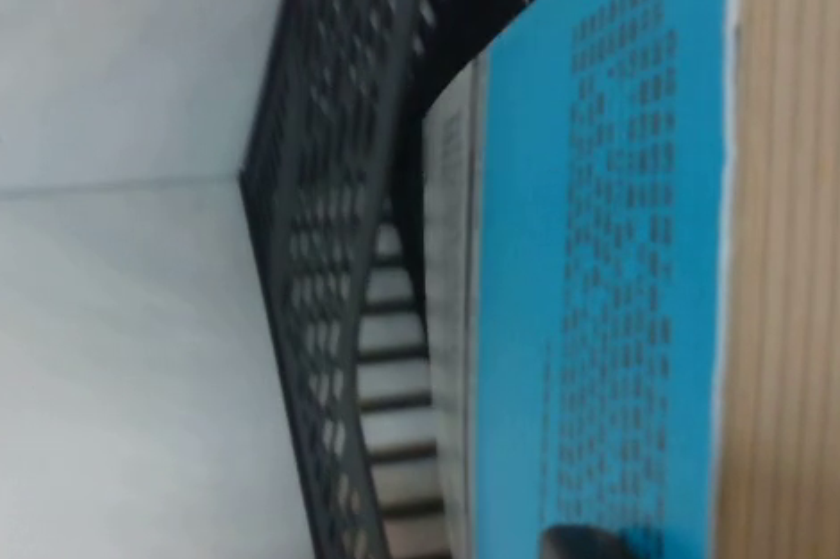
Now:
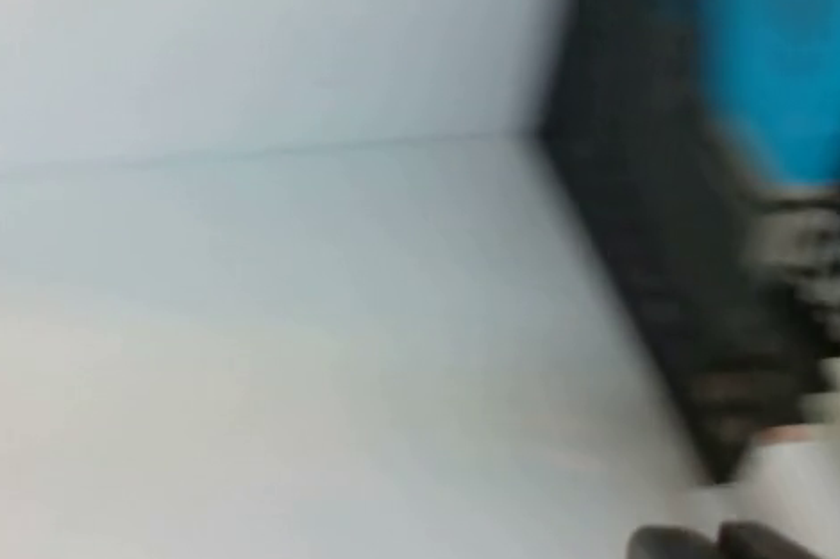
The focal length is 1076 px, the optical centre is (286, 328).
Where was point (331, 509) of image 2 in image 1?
out of view
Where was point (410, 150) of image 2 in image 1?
[95, 211]
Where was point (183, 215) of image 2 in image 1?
out of view
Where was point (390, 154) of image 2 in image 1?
[71, 215]
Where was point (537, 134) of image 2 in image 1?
[238, 204]
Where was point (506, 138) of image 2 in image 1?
[208, 197]
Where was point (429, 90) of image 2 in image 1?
[111, 160]
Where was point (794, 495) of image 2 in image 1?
out of view
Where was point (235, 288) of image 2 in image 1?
out of view
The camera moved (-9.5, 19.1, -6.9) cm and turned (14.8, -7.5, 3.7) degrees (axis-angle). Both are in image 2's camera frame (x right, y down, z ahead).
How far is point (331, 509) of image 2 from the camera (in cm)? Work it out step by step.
Match in image 1: out of view, so can't triangulate
Depth ≈ 46.6 cm
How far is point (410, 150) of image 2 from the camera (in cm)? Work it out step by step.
Match in image 1: (95, 211)
Lens distortion: small
Without the rotation = (95, 211) rotated by (-14.8, 7.5, -3.7) degrees = (240, 498)
Parallax in y = 498 - 150 = 348 px
Pixels from centre = 498 - 328 = 170 px
Depth = (focal length · move down - pixels from centre · move ahead) / parallax = (1076 · 19.1 - 170 · (-6.9)) / 348 = (20551.6 - (-1173)) / 348 = 21724.6 / 348 = 62.4 cm
